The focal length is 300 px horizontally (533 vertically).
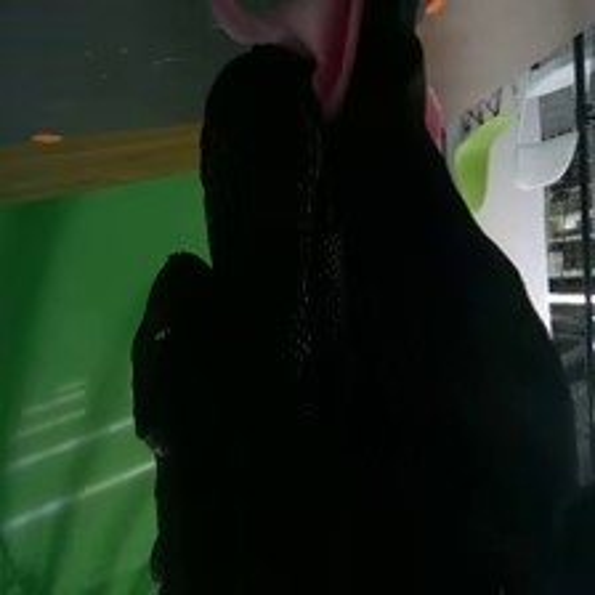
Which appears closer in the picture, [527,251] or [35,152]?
[35,152]

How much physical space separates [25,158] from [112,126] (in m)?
0.088

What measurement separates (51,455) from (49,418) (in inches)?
3.17

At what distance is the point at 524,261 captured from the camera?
266.1 cm

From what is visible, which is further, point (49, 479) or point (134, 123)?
point (49, 479)

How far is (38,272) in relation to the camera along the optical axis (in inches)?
41.59

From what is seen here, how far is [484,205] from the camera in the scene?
8.874ft

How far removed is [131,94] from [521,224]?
3.195m

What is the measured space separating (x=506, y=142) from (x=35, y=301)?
322.8cm

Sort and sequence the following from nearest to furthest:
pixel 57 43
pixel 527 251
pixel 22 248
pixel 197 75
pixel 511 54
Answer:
1. pixel 57 43
2. pixel 197 75
3. pixel 511 54
4. pixel 22 248
5. pixel 527 251

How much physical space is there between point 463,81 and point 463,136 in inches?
102.58

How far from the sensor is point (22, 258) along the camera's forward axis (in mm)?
1040

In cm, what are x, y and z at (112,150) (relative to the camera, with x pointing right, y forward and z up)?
(-18.9, 30.0, 8.3)

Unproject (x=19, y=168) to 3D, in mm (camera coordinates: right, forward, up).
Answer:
(-272, 288, 69)

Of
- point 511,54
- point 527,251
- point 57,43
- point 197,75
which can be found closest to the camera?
point 57,43

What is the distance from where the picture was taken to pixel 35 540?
3.622 ft

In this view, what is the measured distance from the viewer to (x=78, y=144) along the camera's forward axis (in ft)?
0.906

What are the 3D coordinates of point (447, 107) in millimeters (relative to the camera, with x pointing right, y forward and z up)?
(223, 453, 161)

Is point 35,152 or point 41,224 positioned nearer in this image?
point 35,152

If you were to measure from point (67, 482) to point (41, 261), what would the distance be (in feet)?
1.552

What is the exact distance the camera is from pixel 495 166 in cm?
264.4

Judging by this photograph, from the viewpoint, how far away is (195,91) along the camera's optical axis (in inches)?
9.88

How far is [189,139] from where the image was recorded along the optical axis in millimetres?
322
